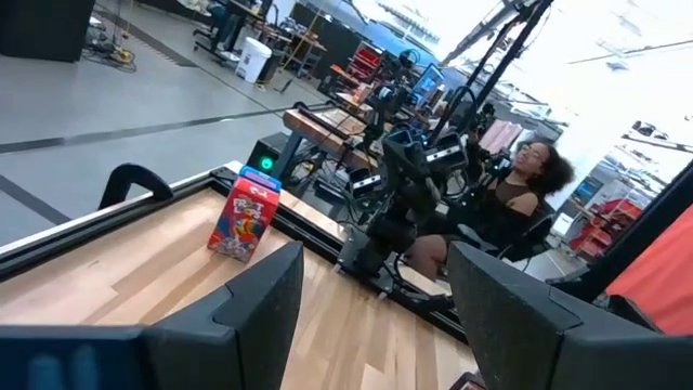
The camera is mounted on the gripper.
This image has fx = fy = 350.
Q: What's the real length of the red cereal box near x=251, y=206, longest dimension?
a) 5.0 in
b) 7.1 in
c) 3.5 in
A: a) 5.0 in
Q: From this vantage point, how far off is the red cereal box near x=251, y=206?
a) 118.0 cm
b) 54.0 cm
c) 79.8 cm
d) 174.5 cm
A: b) 54.0 cm
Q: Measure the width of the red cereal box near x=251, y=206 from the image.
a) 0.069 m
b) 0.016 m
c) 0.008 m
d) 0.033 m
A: a) 0.069 m
